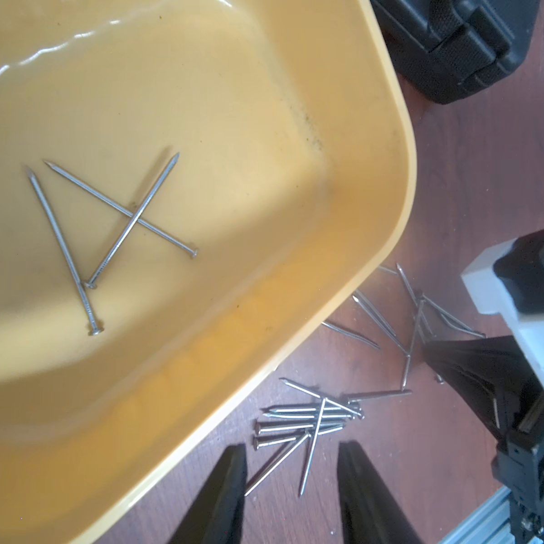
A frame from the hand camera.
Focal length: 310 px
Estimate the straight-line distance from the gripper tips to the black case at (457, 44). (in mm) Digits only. 220
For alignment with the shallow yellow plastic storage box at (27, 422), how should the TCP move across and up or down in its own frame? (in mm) left by 125, down by 32
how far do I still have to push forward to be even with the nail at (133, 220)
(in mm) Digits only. 88
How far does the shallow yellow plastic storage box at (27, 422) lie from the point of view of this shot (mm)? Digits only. 143
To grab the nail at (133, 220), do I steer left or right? left
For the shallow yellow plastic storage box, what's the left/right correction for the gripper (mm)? left by 125
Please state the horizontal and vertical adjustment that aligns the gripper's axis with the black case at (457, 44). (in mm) right by 95, up by 123
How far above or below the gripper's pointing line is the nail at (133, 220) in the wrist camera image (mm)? up by 44
